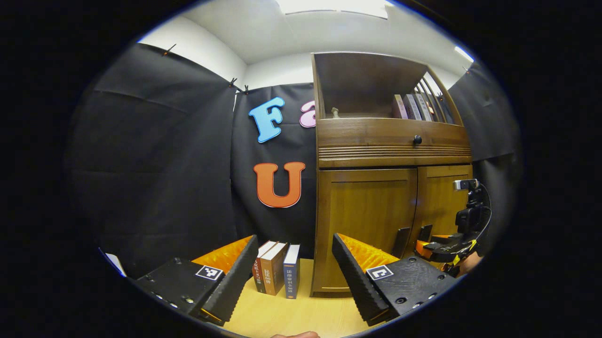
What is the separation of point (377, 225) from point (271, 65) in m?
1.888

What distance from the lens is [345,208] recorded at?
35.4cm

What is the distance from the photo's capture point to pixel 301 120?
0.883 m

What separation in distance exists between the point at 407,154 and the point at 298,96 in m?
0.845

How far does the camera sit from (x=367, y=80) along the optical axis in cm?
58.1

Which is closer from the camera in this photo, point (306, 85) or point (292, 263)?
point (292, 263)

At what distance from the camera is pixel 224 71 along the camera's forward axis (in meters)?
1.068

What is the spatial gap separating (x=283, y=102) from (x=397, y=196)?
35.40 inches

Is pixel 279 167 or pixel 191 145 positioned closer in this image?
pixel 191 145

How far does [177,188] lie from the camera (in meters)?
0.511

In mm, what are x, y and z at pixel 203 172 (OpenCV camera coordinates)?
(-483, 15, 641)

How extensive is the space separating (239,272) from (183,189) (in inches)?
26.67

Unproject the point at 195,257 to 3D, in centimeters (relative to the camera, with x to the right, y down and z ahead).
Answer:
(-53.8, 50.9, 50.3)

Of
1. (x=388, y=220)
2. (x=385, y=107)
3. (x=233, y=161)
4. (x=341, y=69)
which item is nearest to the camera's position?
(x=388, y=220)

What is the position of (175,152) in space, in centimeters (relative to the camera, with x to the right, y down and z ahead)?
(-57.0, -9.3, 50.7)

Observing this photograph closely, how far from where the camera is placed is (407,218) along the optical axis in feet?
1.041

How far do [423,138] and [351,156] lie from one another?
23.5cm

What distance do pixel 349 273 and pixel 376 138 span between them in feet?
1.162

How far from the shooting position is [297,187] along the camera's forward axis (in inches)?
32.46

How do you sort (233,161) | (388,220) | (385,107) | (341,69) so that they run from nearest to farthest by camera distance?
1. (388,220)
2. (341,69)
3. (385,107)
4. (233,161)

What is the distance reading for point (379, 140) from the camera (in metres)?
0.340

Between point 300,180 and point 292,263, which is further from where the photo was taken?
point 300,180

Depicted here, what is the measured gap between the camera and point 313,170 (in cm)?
81.7
